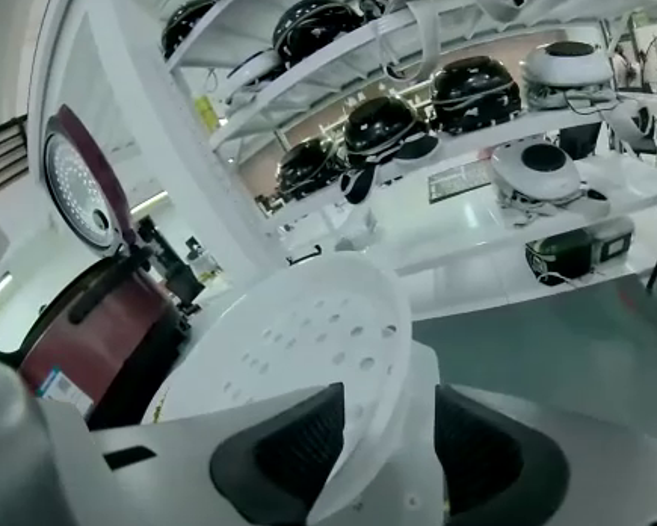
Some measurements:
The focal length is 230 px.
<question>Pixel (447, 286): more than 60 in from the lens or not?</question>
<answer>no</answer>
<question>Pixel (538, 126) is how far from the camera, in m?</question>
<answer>0.48 m</answer>
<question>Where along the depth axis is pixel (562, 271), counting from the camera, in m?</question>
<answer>0.77 m</answer>
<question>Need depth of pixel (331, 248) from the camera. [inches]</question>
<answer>57 in</answer>
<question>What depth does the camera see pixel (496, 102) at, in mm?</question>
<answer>518 mm</answer>
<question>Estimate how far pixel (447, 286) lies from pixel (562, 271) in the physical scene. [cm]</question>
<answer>67 cm</answer>
